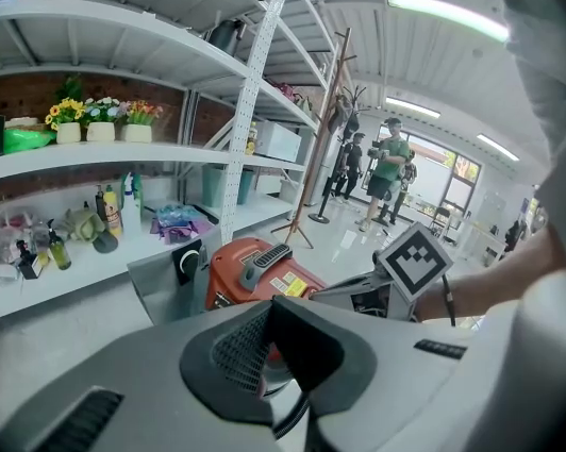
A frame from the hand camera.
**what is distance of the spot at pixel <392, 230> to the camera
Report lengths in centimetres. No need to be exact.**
Approximately 276 centimetres.

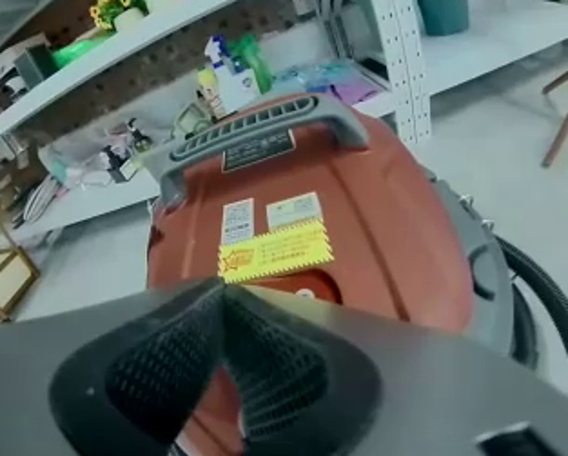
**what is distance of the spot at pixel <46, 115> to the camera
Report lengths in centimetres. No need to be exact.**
Approximately 115 centimetres.

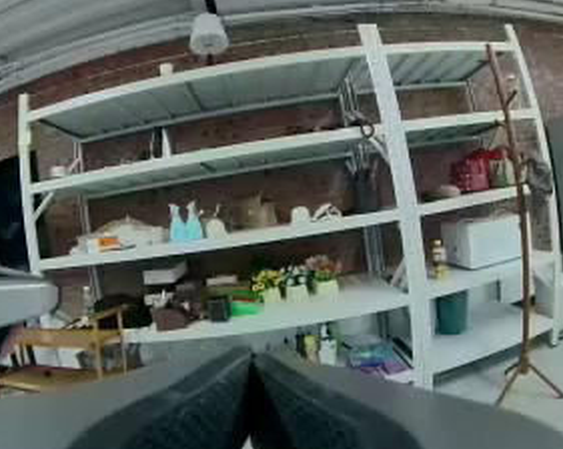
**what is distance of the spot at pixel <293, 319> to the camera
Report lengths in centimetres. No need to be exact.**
Approximately 143 centimetres.

